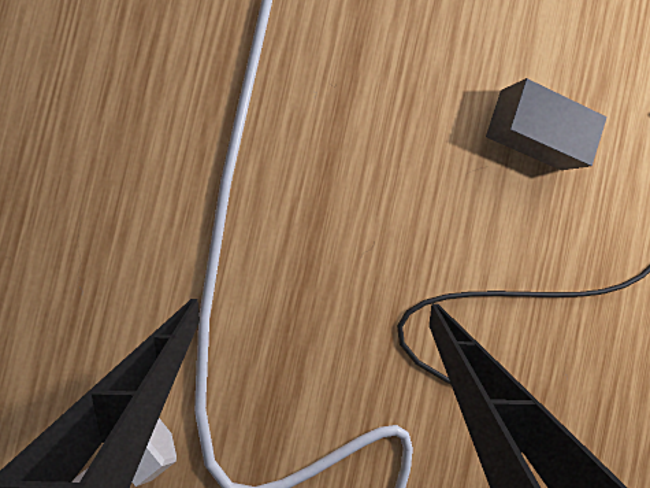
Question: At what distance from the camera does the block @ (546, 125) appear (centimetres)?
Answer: 26.7 cm.

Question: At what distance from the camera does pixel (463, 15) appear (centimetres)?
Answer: 27.7 cm.

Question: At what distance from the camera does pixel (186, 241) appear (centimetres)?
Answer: 24.5 cm.

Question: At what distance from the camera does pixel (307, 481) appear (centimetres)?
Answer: 27.2 cm.

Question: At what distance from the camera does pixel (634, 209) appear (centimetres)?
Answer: 31.9 cm.

